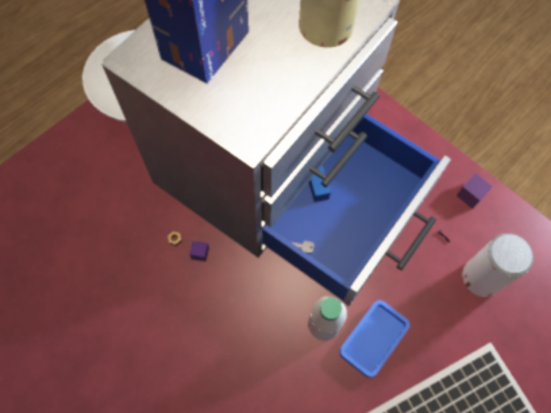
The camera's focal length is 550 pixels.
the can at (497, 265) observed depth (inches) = 30.1
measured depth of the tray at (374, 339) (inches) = 33.0
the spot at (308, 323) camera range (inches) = 33.0
